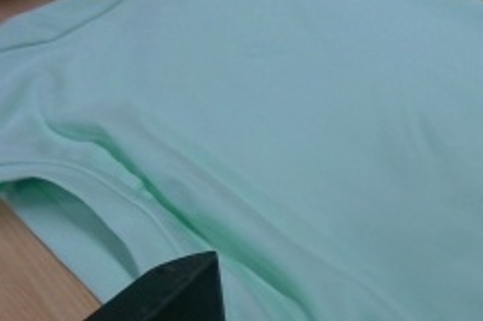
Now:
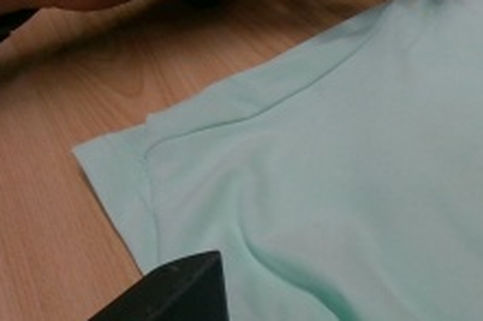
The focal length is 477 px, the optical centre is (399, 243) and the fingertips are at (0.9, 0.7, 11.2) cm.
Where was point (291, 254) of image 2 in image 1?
[79, 122]
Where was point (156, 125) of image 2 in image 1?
out of view
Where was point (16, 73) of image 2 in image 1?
out of view
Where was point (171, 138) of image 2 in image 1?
out of view
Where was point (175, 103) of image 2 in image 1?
out of view
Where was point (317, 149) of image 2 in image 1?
[107, 55]
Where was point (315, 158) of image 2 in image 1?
[104, 61]
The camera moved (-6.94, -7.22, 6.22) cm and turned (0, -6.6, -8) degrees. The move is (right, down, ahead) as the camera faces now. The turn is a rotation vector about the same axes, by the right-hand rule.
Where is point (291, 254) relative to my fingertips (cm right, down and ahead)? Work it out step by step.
Same point in image 1: (79, 122)
Lens distortion: small
Without the rotation = (79, 122) rotated by (0, 6.6, 8) degrees = (171, 93)
Disparity in y = 93 - 254 = -161 px
Pixels from centre = 93 - 243 = -150 px
Depth = (focal length * move down - pixels from centre * move ahead) / disparity = (477 * (-7.22) - (-150) * 6.22) / (-161) = (-3443.94 - (-933)) / (-161) = -2510.94 / (-161) = 15.6 cm
Right of the camera = (x - centre x) * depth / focal length = (291 - 399) * 15.6 / 477 = -3.5 cm
Down from the camera = (y - centre y) * depth / focal length = (254 - 243) * 15.6 / 477 = 0.4 cm
Offset = (right, down, depth) - fingertips = (-3.5, 0.4, 15.6) - (0.9, 0.7, 11.2) = (-4.4, -0.3, 4.4) cm
Between the fingers? no
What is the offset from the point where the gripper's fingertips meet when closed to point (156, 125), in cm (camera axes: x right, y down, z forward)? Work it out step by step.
Same point in image 1: out of view, so can't triangulate
Estimated depth ~ 18.2 cm
Right of the camera = (x - centre x) * depth / focal length = (156 - 399) * 18.2 / 477 = -9.3 cm
Down from the camera = (y - centre y) * depth / focal length = (125 - 243) * 18.2 / 477 = -4.5 cm
Offset = (right, down, depth) - fingertips = (-9.3, -4.5, 18.2) - (0.9, 0.7, 11.2) = (-10.2, -5.2, 7.0) cm
Between the fingers? no
